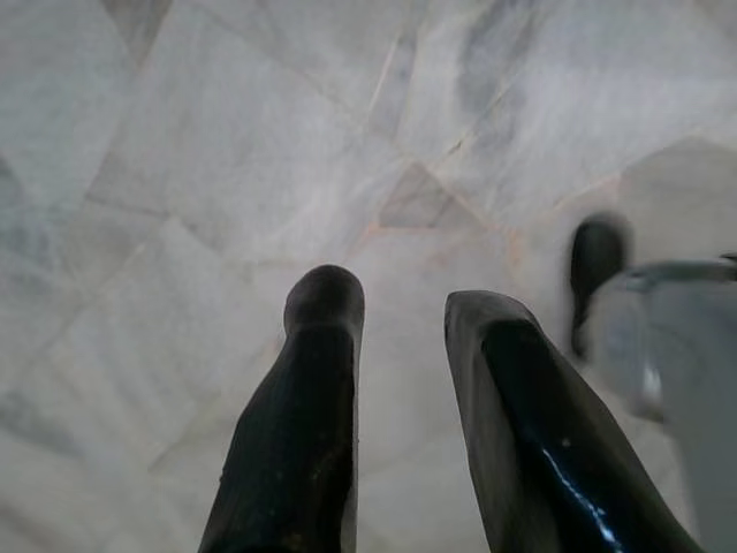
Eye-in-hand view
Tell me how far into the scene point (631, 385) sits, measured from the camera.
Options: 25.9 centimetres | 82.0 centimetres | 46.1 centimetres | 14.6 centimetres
25.9 centimetres
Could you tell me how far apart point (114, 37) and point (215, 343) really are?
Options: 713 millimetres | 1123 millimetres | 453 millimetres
453 millimetres
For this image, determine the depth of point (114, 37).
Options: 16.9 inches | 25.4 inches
25.4 inches
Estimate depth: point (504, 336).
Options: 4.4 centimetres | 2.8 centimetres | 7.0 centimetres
7.0 centimetres
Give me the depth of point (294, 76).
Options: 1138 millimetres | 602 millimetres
602 millimetres
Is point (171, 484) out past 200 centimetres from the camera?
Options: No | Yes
No
